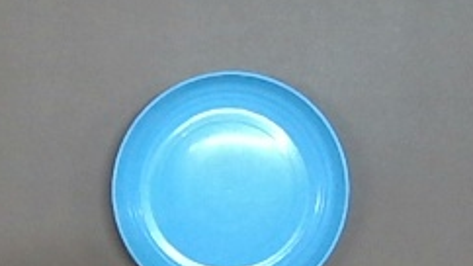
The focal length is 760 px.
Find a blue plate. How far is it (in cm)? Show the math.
Location: (229, 167)
Opposite edges: (112, 190), (348, 190)
Apparent size = 348 − 112 = 236 px
Real size ≈ 19.7 cm
Distance from the camera = focal length × real size / apparent size = 760 × 19.7 / 236 = 63.4 cm
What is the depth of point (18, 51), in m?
0.641
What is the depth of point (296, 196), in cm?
64.8
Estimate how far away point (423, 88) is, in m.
0.647
